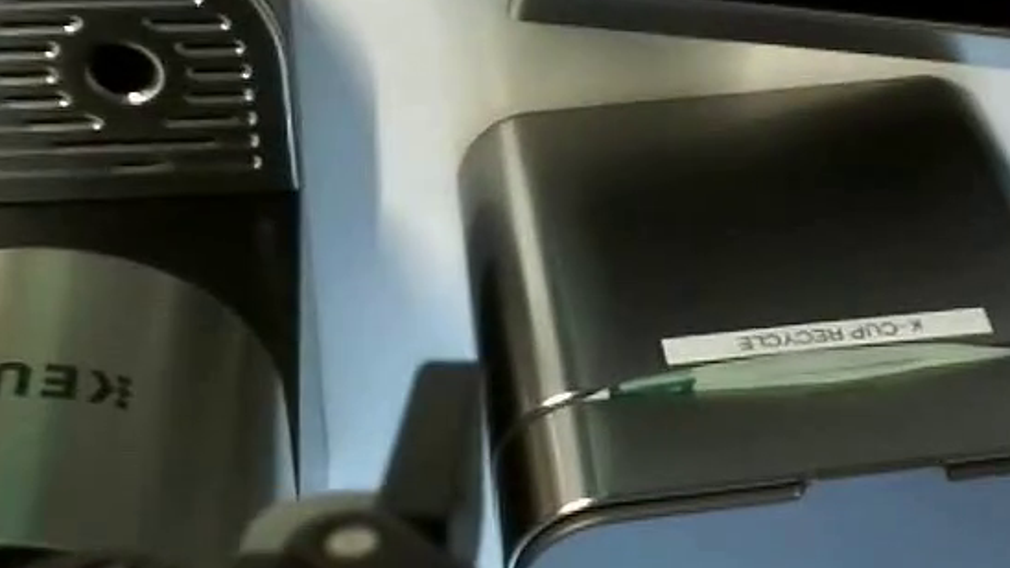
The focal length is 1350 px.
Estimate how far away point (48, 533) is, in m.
0.375
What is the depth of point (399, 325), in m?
0.656
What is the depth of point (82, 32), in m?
0.476
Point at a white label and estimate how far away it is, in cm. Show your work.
Location: (935, 325)
Edges: (664, 352), (989, 320)
Apparent span = √((989 - 664)² + (352 - 320)²) = 327 px
Physical span ≈ 12.1 cm
Depth = focal length × physical span / apparent span = 1350 × 12.1 / 327 = 50.0 cm
